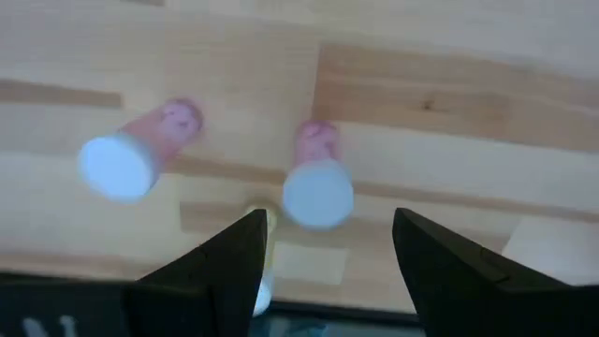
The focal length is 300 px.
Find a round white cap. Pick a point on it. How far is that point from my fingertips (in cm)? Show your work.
Where the fingertips would meet: at (331, 221), depth ≈ 10.9 cm
Round white cap: at (117, 165), depth ≈ 10.5 cm
Ahead = object depth - fingertip depth = 10.5 - 10.9 = -0.4 cm
Right of the fingertips ≈ -7.5 cm
Down from the fingertips ≈ -2.0 cm
Total distance = √(ahead² + right² + down²) = √((-0.4)² + (-7.5)² + (-2.0)²) = 7.8 cm
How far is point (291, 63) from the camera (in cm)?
14.5
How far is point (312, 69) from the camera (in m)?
0.146
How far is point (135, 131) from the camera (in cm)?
11.0
